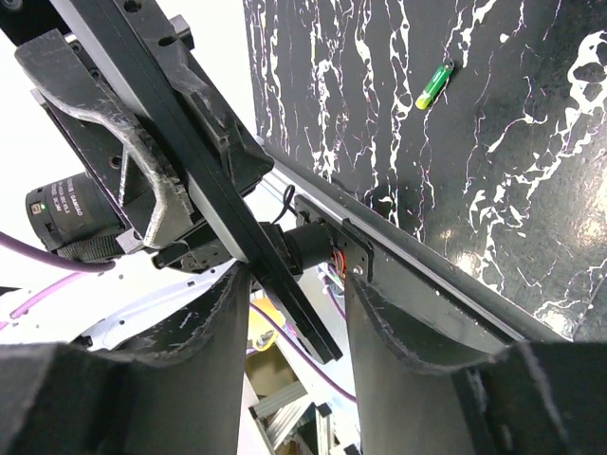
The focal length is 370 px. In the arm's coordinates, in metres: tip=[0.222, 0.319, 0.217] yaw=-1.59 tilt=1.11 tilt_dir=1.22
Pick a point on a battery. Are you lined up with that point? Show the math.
Battery: pixel (443, 71)
Spot straight below the gripper: (594, 178)
Offset right in the image ≈ -0.127 m
Offset up in the image ≈ 0.045 m
Image right, in the arm's axes = (cos(yaw), sin(yaw)) = (cos(-1.59), sin(-1.59)) = (-0.019, -1.000)
Image up, in the arm's axes = (-sin(yaw), cos(yaw)) = (1.000, -0.019)
Move = offset right × image right + offset up × image up = -0.127 × (-0.019, -1.000) + 0.045 × (1.000, -0.019) = (0.047, 0.126) m
Goal = tip + move = (0.222, 0.319) + (0.047, 0.126) = (0.269, 0.445) m
Length of the move = √(0.047² + 0.126²) = 0.134 m
Lined up (within 0.02 m)? 0.134 ≥ 0.02, so no
